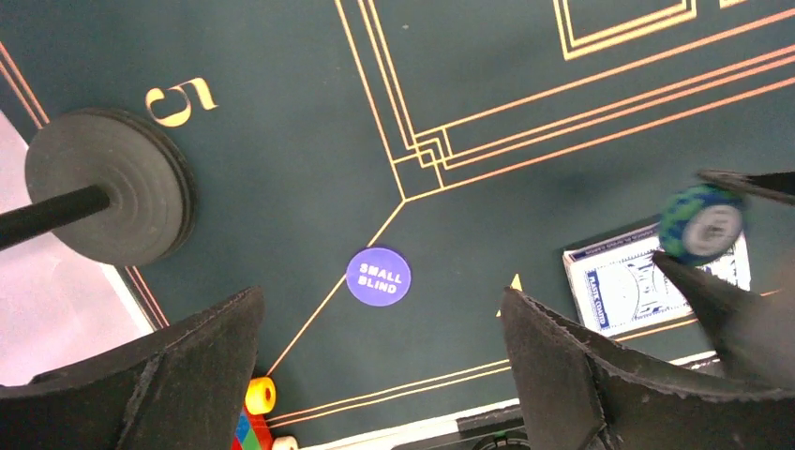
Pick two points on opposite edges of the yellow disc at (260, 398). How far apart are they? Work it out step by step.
Physical span: about 2.8 cm
Edge pixels: (260, 378), (260, 414)
Span in the image = 414 - 378 = 36 px
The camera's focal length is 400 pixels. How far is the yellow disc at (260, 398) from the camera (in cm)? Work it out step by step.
Distance = focal length * physical span / span in the image = 400 * 2.8 / 36 = 31.1 cm
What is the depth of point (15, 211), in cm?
21.0
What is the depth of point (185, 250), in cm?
29.8
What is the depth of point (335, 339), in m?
0.320
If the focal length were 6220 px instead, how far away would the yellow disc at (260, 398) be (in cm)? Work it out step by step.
Distance = focal length * physical span / span in the image = 6220 * 2.8 / 36 = 483.8 cm
